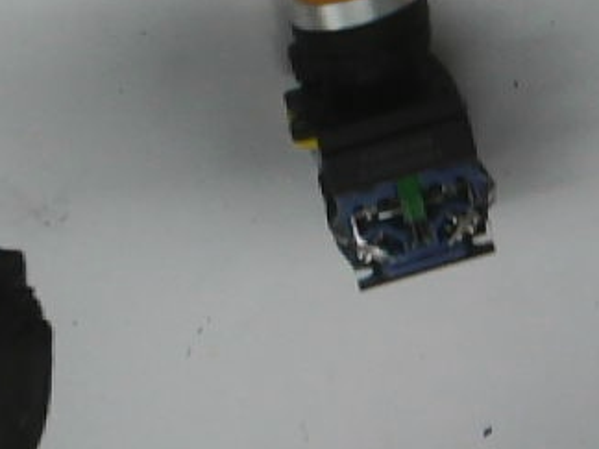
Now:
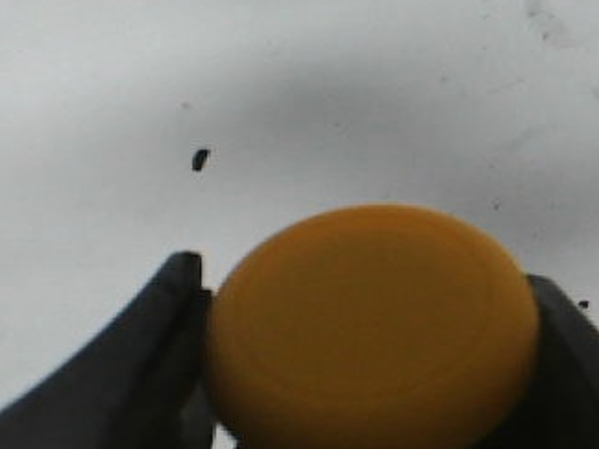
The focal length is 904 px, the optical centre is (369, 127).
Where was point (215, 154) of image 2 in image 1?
out of view
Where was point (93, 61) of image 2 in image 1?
out of view
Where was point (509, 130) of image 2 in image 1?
out of view
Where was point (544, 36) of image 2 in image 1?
out of view
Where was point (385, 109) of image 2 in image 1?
out of view
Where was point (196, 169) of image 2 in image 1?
out of view
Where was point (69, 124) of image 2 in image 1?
out of view
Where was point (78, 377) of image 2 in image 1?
on the gripper
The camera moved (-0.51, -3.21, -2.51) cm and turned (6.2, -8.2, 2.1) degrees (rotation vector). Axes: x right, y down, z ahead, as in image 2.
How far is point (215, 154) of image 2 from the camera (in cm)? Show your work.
Match in image 1: out of view, so can't triangulate
Depth ≈ 22.5 cm
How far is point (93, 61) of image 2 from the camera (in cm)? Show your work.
Match in image 1: out of view, so can't triangulate
Depth ≈ 22.0 cm
